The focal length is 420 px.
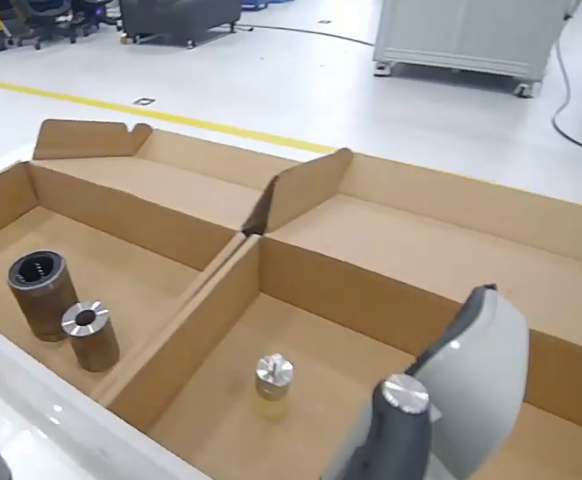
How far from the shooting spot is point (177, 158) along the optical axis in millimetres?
625

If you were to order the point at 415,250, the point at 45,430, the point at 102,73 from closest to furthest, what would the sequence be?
1. the point at 45,430
2. the point at 415,250
3. the point at 102,73

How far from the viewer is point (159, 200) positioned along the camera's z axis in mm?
415

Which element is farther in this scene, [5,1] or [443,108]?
[5,1]

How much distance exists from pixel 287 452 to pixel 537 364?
7.33 inches

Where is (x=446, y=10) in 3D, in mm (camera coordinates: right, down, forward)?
(790, -1184, 2400)

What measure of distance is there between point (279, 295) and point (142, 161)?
0.347m

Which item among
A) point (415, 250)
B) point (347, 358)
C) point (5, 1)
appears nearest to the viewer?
point (347, 358)

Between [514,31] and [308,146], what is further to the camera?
[514,31]

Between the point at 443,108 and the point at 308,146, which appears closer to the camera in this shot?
the point at 308,146

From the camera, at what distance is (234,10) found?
366.3cm

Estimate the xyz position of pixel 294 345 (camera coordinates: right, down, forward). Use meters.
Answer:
(0.002, 0.091, 0.362)

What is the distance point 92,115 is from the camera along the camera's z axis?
2.256m

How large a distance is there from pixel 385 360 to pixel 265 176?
31.0 centimetres

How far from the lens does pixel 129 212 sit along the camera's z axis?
0.428 metres

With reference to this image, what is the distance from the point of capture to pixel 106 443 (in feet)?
0.719

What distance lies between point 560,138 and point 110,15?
3.912 meters

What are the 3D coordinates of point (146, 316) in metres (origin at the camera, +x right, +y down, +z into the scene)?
(-0.135, 0.072, 0.373)

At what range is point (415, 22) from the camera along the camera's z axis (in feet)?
8.182

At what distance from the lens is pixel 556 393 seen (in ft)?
1.073

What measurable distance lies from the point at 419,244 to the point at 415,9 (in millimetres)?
2456

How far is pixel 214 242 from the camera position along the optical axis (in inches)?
15.61

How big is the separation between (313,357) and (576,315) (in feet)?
0.638
